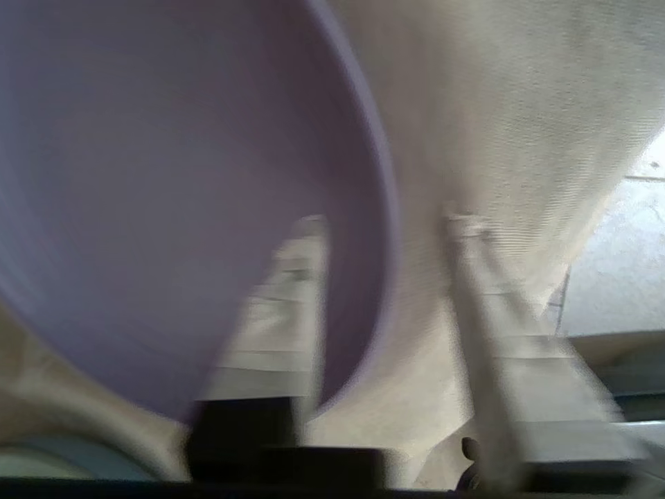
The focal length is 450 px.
> How far away from the viewer does the point at (433, 23) sit (inches)? Format: JSON
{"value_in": 3.8}
> How much further from the lens than the point at (465, 163) is the point at (641, 207) (inches)? Format: JSON
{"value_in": 16.0}
> Depth reading at the point at (628, 335) (inches)? Format: JSON
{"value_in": 22.7}
> what depth is the point at (62, 102) at
Use inches. Format: JSON
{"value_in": 7.0}
> Estimate the distance from the camera to the point at (515, 59). Use inches. Format: JSON
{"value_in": 3.9}
> What depth would a depth sensor at the camera report for the point at (477, 123) (inches)? Format: JSON
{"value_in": 4.1}
> Taking depth into account, what's the distance between the point at (62, 102) and the point at (628, 335) (inches)? Format: JSON
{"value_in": 26.2}
> What's the 3D distance the point at (477, 123) to the point at (433, 23) (inches)? Format: JSON
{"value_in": 1.0}
